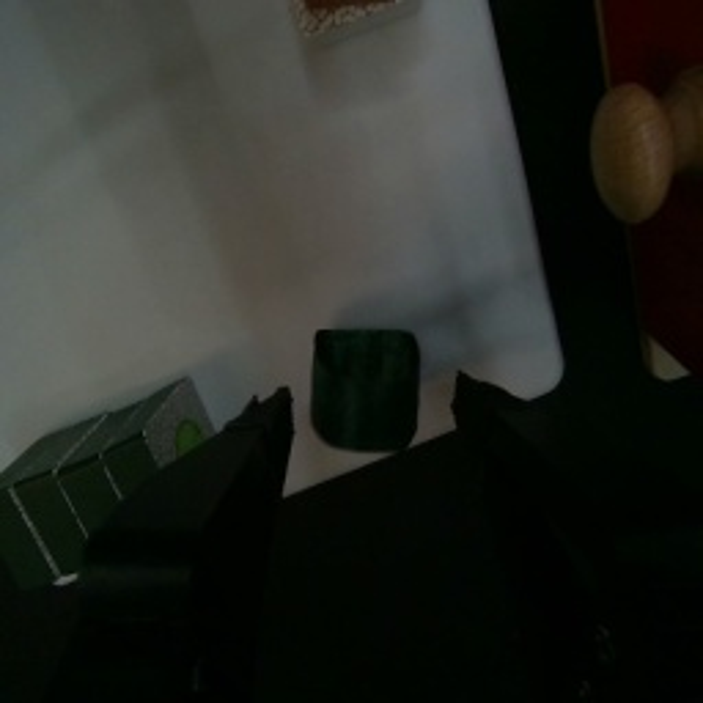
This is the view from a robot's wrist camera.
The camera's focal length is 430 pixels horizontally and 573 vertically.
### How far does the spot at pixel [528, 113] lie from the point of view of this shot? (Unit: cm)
About 14.3 cm from the camera.

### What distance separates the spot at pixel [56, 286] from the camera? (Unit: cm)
The spot at pixel [56, 286] sits about 17.6 cm away.

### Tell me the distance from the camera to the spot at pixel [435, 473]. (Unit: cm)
Roughly 18.5 cm.

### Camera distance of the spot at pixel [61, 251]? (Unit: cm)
I'd say 17.1 cm.

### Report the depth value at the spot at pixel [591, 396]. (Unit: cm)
Somewhere near 16.8 cm.

